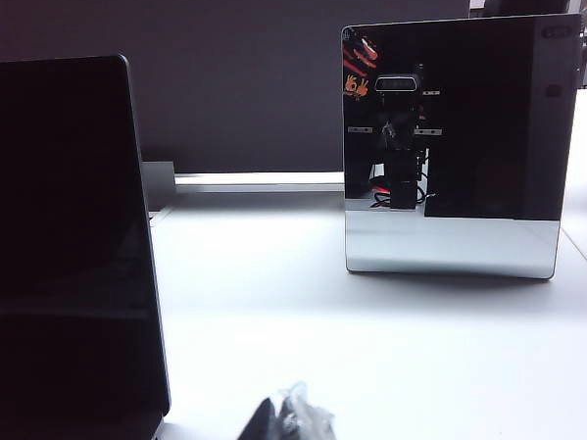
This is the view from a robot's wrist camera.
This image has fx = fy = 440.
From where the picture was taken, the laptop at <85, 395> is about 11.2 inches away.
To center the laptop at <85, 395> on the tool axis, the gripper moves 5.6 inches to the left and 6.2 inches down.
